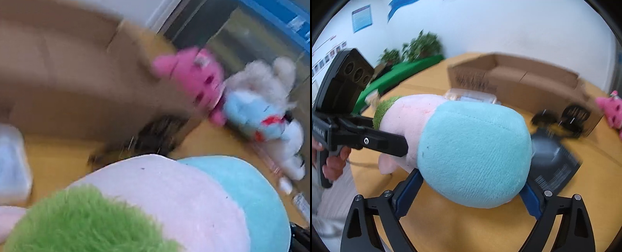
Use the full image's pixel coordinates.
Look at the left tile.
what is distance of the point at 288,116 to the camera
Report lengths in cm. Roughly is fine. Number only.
72
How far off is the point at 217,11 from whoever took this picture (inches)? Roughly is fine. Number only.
45
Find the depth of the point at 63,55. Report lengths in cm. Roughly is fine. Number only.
52
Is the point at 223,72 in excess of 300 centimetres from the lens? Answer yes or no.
no
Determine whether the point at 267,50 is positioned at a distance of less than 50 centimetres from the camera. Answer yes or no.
no
